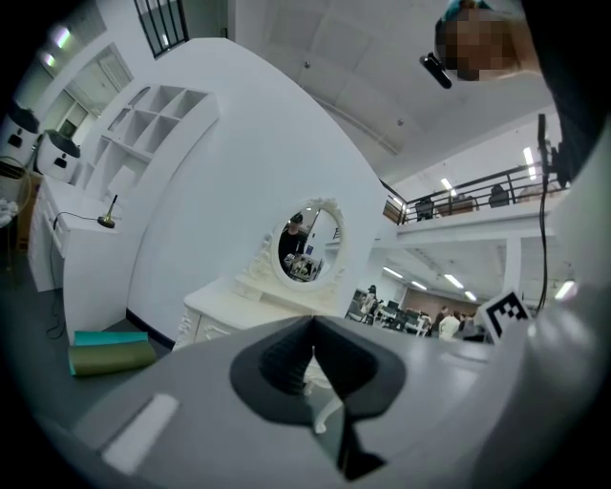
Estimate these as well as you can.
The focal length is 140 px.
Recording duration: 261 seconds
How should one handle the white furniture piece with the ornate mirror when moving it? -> It should be lifted by its solid base with the mirror kept steady, so that neither the glass nor the carved frame is damaged.
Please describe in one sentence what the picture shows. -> The picture shows a wide-angle view of a white-walled indoor space with a black gripper in the foreground, an ornate white dressing table, a white desk with shelves, and people in the background beneath a railed upper level.
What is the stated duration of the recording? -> The stated duration of the recording is 261 seconds.
Do you think the dressing table at (224, 308) or the spot at pixel (326, 200) is closer to the camera? -> dressing table at (224, 308)
Can you tell how far the spot at pixel (376, 128) is from the camera (inches)? Digits only. -> 146.1
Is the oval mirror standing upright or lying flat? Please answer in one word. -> Upright.
